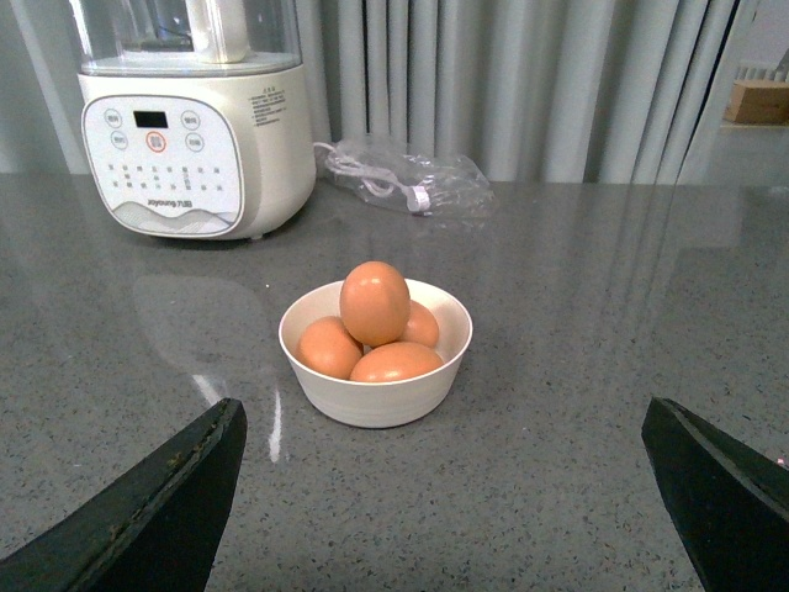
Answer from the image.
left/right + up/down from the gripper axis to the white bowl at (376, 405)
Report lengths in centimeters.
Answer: left 2; down 11
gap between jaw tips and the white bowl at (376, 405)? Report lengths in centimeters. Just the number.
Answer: 17
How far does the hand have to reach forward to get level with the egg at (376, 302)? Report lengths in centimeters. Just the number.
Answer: 17
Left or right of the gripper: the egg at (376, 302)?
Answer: left
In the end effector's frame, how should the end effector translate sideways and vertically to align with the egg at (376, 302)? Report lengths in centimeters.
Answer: left 2; down 7
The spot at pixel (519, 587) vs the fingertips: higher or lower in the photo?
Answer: lower
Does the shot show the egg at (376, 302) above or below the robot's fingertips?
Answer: above
